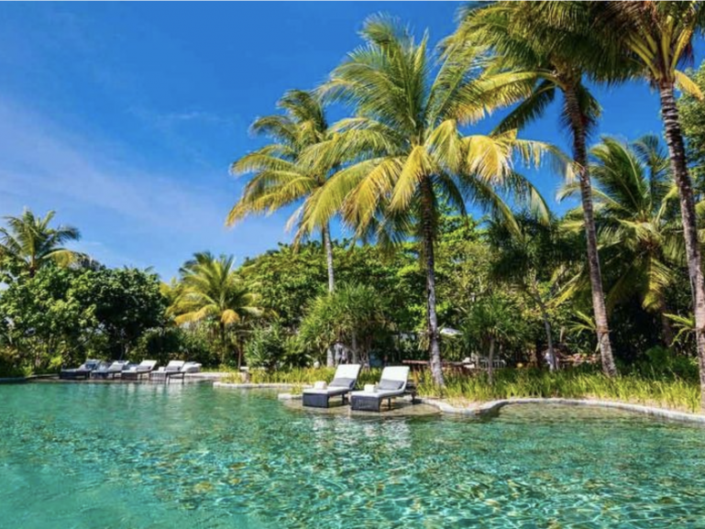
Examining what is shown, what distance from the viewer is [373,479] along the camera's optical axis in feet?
17.4

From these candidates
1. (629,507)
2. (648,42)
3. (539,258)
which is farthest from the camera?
(539,258)

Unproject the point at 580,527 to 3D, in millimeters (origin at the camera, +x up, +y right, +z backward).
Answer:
(-2146, 1856, -3941)

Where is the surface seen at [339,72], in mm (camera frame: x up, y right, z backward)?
(4856, -339, -11957)

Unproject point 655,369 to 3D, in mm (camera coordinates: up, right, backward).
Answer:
(-2694, 7716, -12437)

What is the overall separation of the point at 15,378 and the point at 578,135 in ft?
68.0

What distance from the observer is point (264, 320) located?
2483 centimetres

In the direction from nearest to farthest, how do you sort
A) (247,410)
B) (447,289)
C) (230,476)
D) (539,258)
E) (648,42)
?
(230,476), (648,42), (247,410), (539,258), (447,289)

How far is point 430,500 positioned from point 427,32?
35.6 feet

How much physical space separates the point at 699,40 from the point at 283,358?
1402 centimetres

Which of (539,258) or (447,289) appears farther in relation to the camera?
(447,289)

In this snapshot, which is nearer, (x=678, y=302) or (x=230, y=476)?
(x=230, y=476)

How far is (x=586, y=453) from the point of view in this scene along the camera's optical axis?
620 cm

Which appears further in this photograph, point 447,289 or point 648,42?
point 447,289

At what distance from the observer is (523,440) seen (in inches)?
276

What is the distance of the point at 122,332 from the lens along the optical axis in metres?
23.3

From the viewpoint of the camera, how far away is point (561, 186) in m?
15.7

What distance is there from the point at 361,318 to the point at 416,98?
20.5 ft

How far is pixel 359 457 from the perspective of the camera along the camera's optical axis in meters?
6.24

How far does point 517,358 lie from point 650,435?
12521 mm

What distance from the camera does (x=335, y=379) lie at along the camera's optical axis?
12.2 meters

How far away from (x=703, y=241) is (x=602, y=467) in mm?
8897

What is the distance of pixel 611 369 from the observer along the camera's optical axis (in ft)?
35.8
